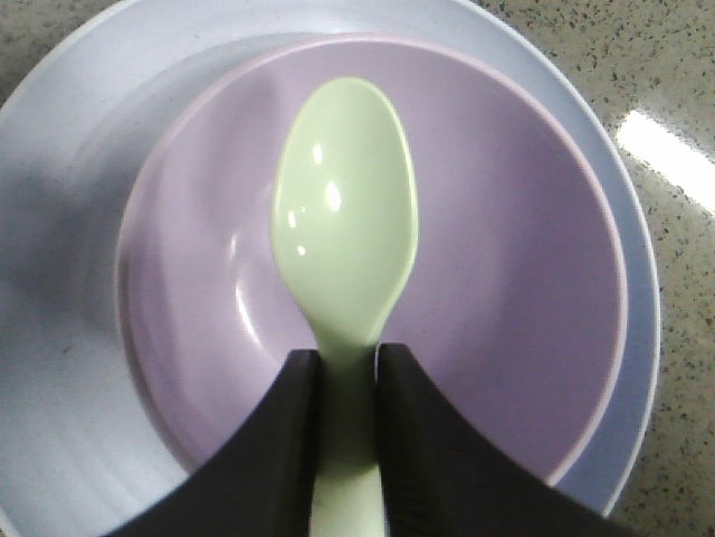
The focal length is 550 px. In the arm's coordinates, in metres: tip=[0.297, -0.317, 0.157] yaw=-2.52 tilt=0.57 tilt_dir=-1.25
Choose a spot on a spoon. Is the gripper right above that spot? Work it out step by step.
Spoon: at (343, 228)
Going straight down, the gripper lands at: (348, 385)
Error right in the image ≈ -0.003 m
Error up in the image ≈ 0.033 m
Image right, in the arm's axes = (cos(yaw), sin(yaw)) = (cos(-2.52), sin(-2.52)) = (-0.813, -0.582)
Image up, in the arm's axes = (-sin(yaw), cos(yaw)) = (0.582, -0.813)
Move = error right × image right + error up × image up = -0.003 × (-0.813, -0.582) + 0.033 × (0.582, -0.813) = (0.022, -0.025) m
Goal = tip + move = (0.297, -0.317) + (0.022, -0.025) = (0.319, -0.342) m
Length of the move = √(0.022² + (-0.025)²) = 0.033 m
Lined up (within 0.02 m)? 0.033 ≥ 0.02, so no
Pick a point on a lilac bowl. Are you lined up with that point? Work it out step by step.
Lilac bowl: at (509, 312)
Going straight down, the gripper lands at: (348, 385)
Error right in the image ≈ 0.064 m
Error up in the image ≈ 0.018 m
Image right, in the arm's axes = (cos(yaw), sin(yaw)) = (cos(-2.52), sin(-2.52)) = (-0.813, -0.582)
Image up, in the arm's axes = (-sin(yaw), cos(yaw)) = (0.582, -0.813)
Move = error right × image right + error up × image up = 0.064 × (-0.813, -0.582) + 0.018 × (0.582, -0.813) = (-0.042, -0.052) m
Goal = tip + move = (0.297, -0.317) + (-0.042, -0.052) = (0.255, -0.369) m
Length of the move = √((-0.042)² + (-0.052)²) = 0.067 m
Lined up (within 0.02 m)? 0.067 ≥ 0.02, so no
